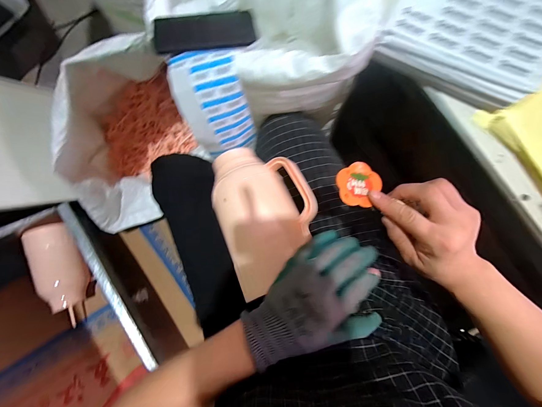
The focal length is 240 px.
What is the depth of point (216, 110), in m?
0.40
